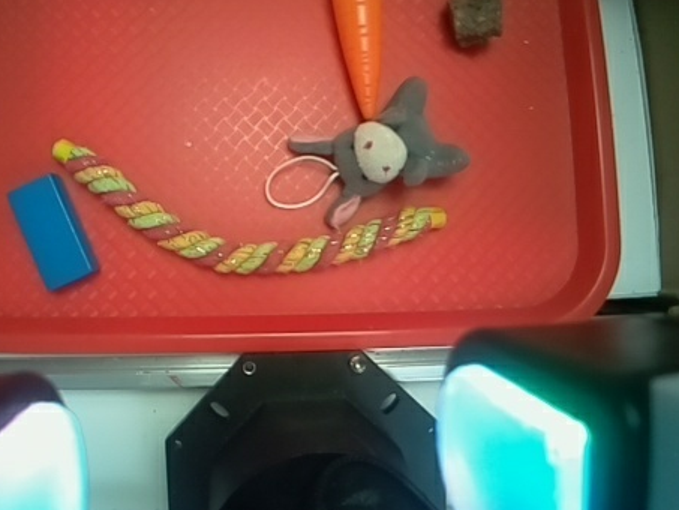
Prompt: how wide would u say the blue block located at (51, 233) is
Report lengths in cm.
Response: Roughly 3.2cm.

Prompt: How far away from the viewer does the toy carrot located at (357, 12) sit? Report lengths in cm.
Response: Roughly 27.7cm.

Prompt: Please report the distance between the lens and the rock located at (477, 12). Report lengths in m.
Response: Roughly 0.274m.

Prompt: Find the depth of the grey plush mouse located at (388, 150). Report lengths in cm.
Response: Roughly 25.4cm.

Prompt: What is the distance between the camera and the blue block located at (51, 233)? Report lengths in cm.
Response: Roughly 27.8cm.

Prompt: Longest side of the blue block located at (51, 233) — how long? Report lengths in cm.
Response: Roughly 6.3cm.

